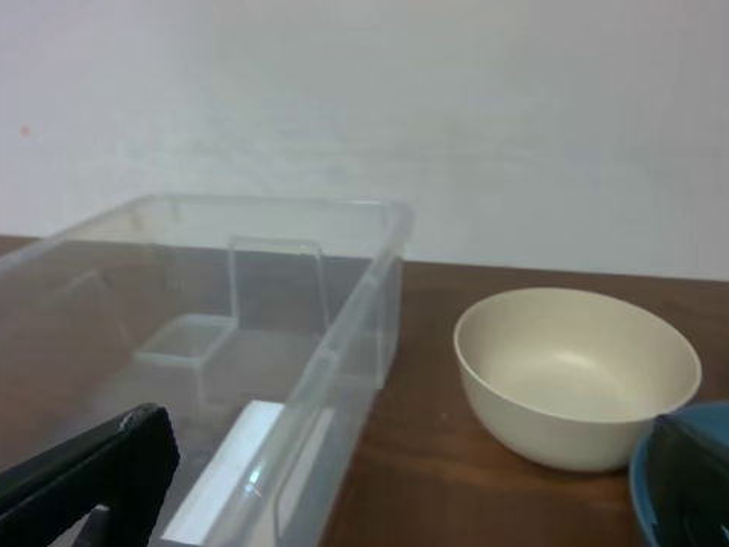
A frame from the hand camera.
Question: How far do the fingertips need to slide left or right to match up with the white cup? Answer in cm.
Answer: right: 15.0

Question: How far must the jaws travel forward to reach the level of the white cup? Answer in cm.
Answer: 27.7

